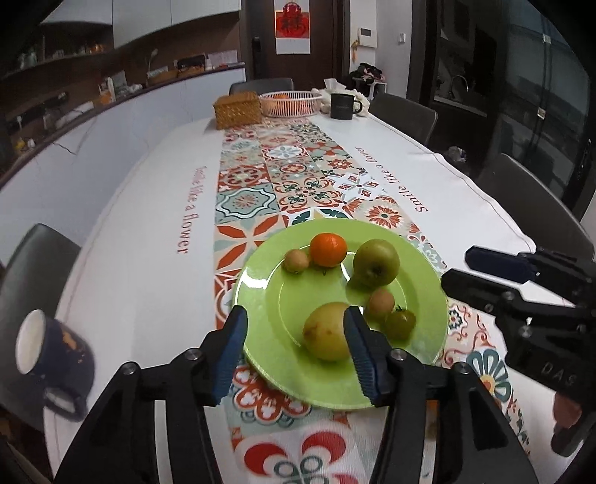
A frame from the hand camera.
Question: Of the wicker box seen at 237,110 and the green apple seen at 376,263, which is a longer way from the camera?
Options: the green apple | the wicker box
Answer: the wicker box

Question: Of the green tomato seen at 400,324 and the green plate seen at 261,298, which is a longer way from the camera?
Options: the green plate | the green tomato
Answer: the green plate

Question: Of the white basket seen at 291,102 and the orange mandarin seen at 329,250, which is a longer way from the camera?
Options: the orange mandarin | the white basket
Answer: the white basket

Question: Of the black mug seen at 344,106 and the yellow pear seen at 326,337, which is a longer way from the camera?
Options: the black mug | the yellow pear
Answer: the black mug

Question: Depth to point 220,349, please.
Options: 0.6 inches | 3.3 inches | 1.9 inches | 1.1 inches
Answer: 3.3 inches

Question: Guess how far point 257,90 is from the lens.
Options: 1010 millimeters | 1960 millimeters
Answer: 1010 millimeters

